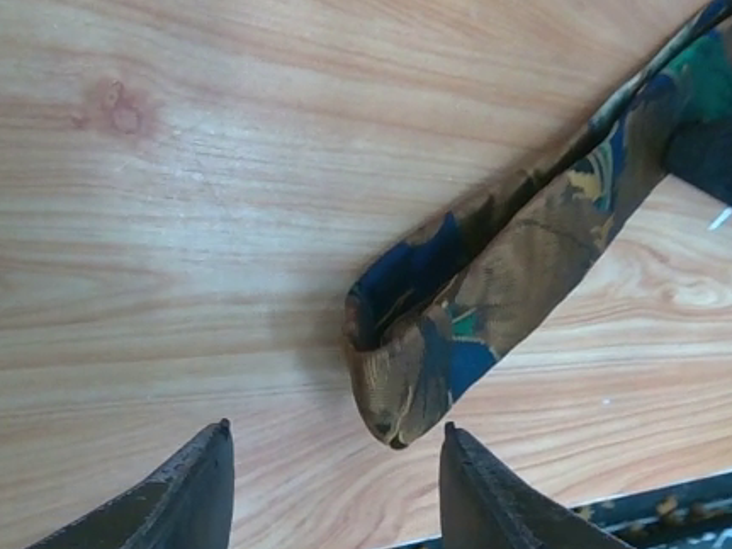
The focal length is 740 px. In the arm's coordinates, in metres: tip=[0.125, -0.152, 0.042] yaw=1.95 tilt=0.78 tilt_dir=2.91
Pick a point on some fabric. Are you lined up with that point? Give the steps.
Fabric: pixel (462, 289)
Spot straight below the gripper: (258, 388)
Gap right in the picture ~ 0.049 m
Gap up in the picture ~ 0.023 m
Picture right, in the arm's axes = (cos(yaw), sin(yaw)) = (cos(1.95), sin(1.95)) = (-0.370, 0.929)
Picture up, in the arm's axes = (-sin(yaw), cos(yaw)) = (-0.929, -0.370)
Move = gap right * picture right + gap up * picture up = 0.049 * (-0.370, 0.929) + 0.023 * (-0.929, -0.370) = (-0.039, 0.037) m
Goal = tip + move = (0.125, -0.152) + (-0.039, 0.037) = (0.086, -0.115) m
Length of the move = sqrt((-0.039)**2 + 0.037**2) = 0.054 m
Lined up (within 0.02 m)? 0.054 >= 0.02, so no
